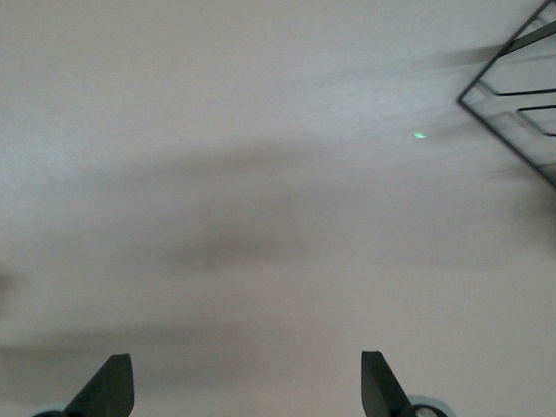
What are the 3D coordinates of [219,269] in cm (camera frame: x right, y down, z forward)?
(-7.1, 7.4, 46.8)

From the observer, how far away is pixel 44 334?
503 mm

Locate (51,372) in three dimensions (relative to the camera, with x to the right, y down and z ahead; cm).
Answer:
(-30.7, 22.3, 51.3)

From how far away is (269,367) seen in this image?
1.606 ft

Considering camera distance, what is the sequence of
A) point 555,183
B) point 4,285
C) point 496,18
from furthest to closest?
point 4,285 → point 555,183 → point 496,18

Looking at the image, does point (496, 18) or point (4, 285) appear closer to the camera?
point (496, 18)

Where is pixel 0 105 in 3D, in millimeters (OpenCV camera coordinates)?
(-323, -120, 447)

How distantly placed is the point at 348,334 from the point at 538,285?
0.225 metres

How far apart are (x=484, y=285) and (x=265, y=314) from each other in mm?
260

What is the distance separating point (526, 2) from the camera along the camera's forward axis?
39.0 cm

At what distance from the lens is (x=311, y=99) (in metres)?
0.422

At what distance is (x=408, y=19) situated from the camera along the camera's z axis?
1.313 ft

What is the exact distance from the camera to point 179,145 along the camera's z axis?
1.449 feet

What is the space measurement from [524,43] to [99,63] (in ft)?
1.470

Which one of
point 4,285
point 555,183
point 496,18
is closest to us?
point 496,18

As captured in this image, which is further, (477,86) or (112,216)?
(112,216)

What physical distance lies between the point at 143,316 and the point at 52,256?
0.136 m

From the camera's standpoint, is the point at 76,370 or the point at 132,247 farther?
the point at 76,370

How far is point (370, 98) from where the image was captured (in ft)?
1.372

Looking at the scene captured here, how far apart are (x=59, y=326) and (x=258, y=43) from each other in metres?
0.432

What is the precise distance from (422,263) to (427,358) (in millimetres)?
124

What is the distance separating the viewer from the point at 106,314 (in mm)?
491

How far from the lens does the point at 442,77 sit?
0.409m
